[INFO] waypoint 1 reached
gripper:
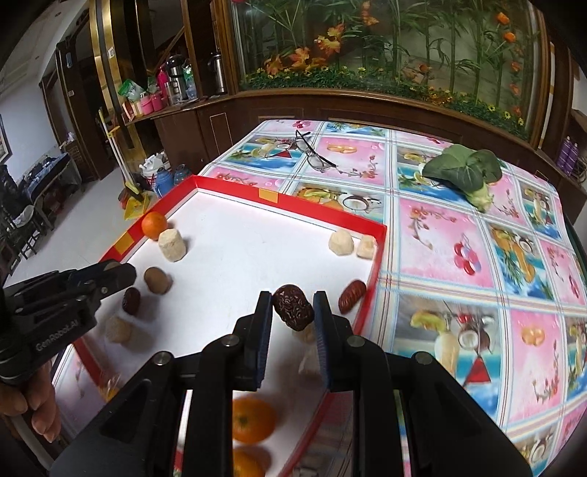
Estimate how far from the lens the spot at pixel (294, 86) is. Depth: 0.940 m.
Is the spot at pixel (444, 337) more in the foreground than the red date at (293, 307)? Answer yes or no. No.
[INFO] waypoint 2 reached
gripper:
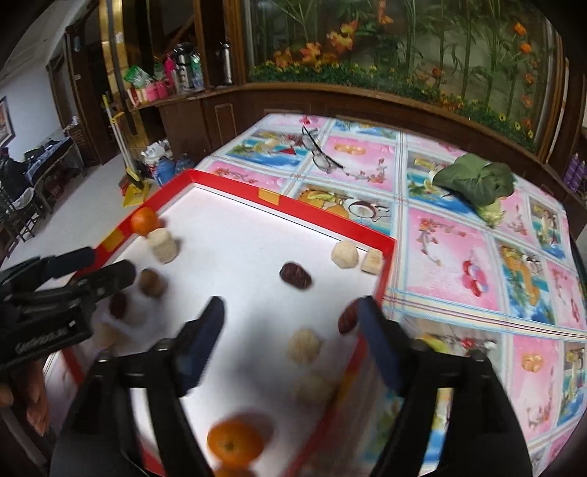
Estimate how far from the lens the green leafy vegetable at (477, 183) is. Roughly 0.219 m from the viewpoint.
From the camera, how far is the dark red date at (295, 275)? It's 0.171 m away.
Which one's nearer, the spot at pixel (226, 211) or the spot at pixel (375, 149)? The spot at pixel (226, 211) is in front.
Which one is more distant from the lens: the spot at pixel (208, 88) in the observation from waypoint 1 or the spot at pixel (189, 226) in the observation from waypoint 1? That would be the spot at pixel (208, 88) in the observation from waypoint 1.
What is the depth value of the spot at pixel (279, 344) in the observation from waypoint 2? It's roughly 0.146 m from the lens.
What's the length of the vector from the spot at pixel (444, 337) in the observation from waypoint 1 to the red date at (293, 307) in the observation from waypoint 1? That's roughly 0.136 m.
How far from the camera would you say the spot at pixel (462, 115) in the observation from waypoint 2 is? Estimated at 0.697 m.
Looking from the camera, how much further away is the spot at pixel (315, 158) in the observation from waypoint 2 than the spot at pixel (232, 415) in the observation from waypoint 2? About 0.210 m.
